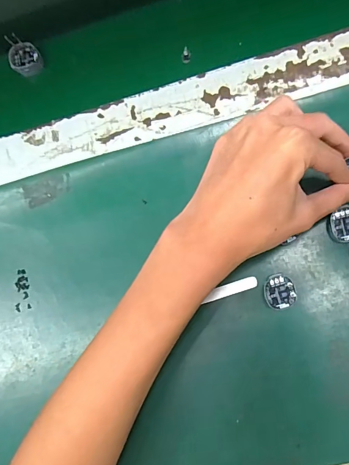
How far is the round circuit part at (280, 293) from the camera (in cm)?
28.9
